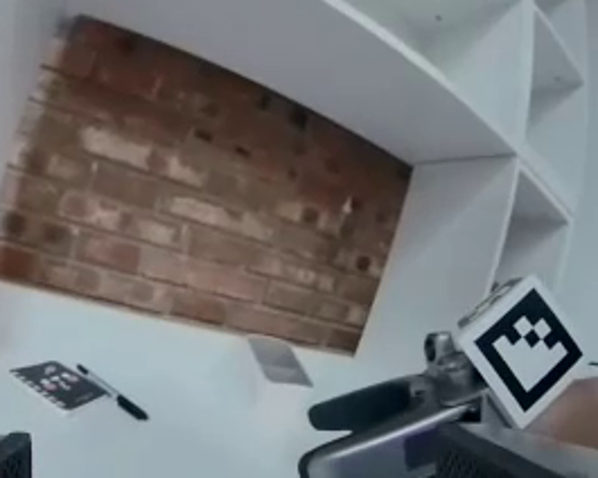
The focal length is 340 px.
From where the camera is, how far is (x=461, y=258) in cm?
56.1

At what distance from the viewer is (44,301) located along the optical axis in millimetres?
405

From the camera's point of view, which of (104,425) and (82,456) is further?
(104,425)

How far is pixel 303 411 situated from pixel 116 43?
67.9 centimetres

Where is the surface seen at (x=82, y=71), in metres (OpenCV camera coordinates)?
(-0.345, -0.289, 0.467)

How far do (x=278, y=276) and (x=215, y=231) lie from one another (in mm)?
163

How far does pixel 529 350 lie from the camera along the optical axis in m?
0.176

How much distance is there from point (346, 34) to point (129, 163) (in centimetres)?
38.5

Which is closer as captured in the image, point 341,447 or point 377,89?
point 341,447

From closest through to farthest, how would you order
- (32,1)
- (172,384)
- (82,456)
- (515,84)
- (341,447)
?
(341,447) < (82,456) < (32,1) < (172,384) < (515,84)

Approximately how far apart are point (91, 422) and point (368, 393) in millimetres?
287

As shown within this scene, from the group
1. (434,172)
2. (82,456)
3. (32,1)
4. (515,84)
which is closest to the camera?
(82,456)

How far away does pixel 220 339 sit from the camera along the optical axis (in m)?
0.545

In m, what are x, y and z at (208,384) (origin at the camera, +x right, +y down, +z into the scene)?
(-0.138, 0.231, 0.496)

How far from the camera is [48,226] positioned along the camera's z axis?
46.3cm

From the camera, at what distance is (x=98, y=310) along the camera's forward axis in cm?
44.8

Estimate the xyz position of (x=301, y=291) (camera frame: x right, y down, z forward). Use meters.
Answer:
(0.006, 0.112, 0.718)

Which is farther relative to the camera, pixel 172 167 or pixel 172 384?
pixel 172 167

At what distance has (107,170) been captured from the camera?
505mm

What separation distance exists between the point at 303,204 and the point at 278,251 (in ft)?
0.358

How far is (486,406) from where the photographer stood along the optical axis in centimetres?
17.4

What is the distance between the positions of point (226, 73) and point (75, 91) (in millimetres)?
268

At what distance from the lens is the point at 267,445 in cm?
38.6
